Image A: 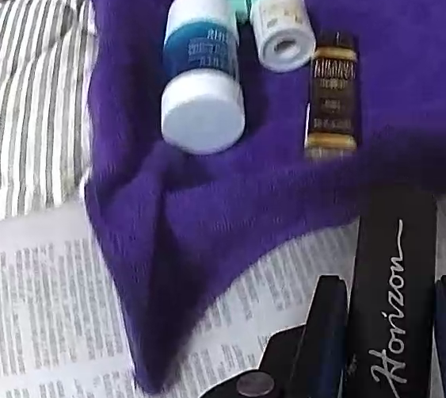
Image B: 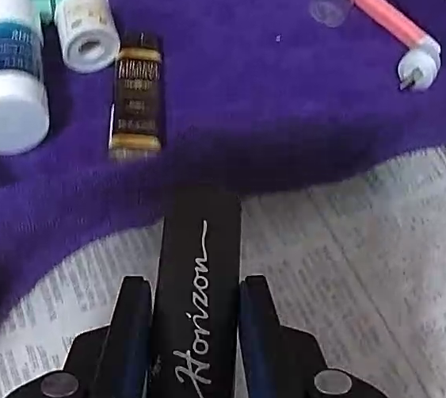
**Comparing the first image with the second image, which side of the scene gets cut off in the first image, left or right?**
right

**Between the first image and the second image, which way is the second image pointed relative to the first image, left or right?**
right

